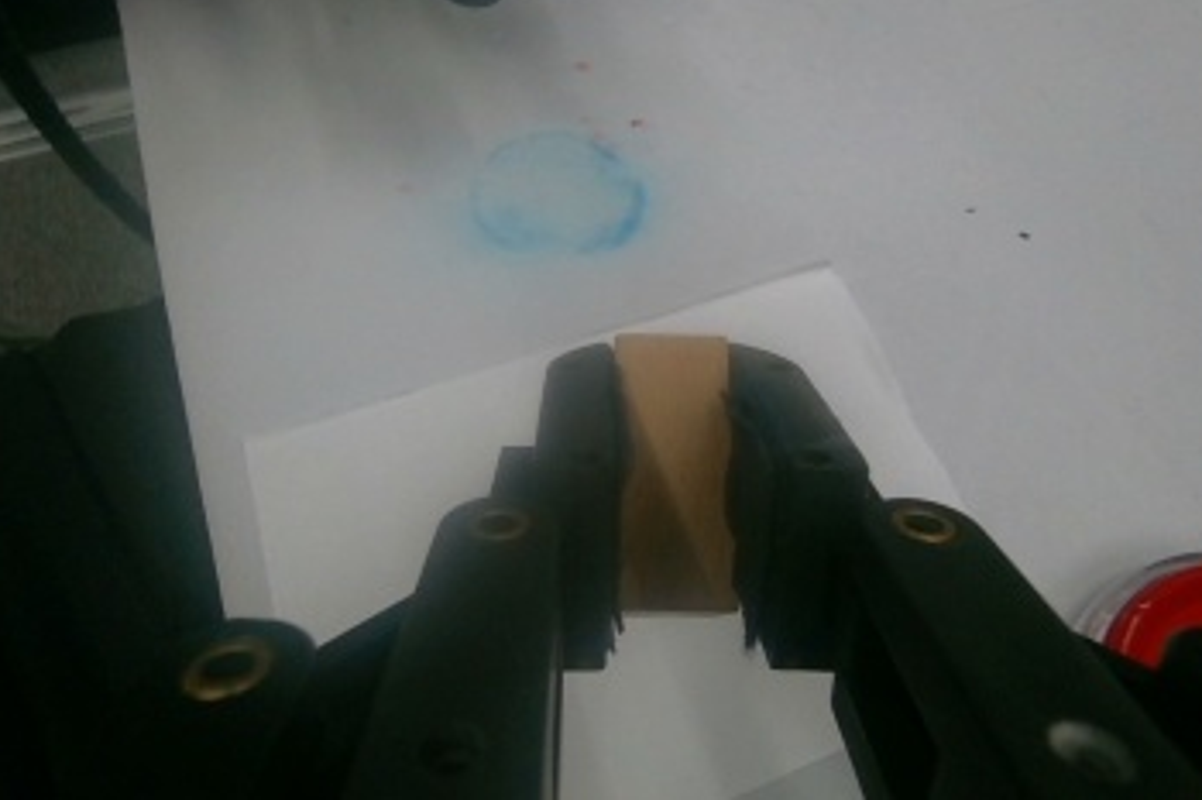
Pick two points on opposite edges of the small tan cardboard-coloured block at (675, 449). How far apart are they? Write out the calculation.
True span ~ 3.6 cm
Edge pixels: (674, 337), (678, 608)
Span in the image = sqrt((678 - 674)**2 + (608 - 337)**2) = 271 px
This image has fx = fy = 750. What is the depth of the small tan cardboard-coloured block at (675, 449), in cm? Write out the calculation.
Distance = focal length * true span / span in the image = 750 * 3.6 / 271 = 10.0 cm
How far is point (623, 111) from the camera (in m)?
0.225
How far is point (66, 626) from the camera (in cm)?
19.5
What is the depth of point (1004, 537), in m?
0.168
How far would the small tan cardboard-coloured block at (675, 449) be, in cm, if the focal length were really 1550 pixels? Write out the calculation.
Distance = focal length * true span / span in the image = 1550 * 3.6 / 271 = 20.6 cm
